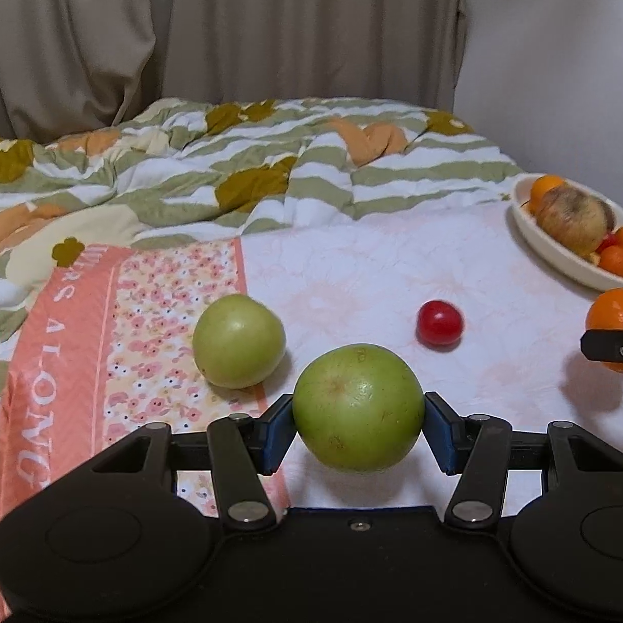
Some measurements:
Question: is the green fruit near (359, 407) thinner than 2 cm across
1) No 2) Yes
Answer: 1

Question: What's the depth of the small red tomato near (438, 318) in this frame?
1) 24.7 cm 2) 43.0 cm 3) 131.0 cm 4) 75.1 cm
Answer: 1

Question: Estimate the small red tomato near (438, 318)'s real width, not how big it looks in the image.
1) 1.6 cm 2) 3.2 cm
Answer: 2

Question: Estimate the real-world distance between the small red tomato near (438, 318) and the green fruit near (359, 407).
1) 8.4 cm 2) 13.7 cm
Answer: 2

